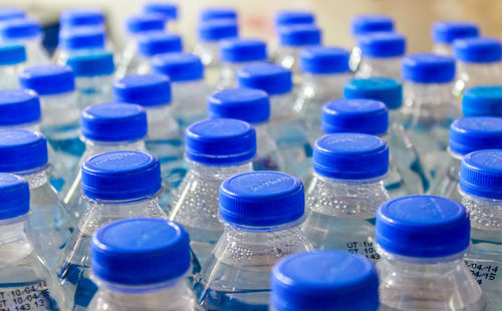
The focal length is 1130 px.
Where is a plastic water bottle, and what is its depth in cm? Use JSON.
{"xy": [208, 176], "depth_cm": 46.6}
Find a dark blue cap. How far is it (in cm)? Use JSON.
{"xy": [140, 252], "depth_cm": 35.0}
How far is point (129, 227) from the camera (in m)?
0.370
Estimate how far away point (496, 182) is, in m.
0.404
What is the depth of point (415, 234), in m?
0.358
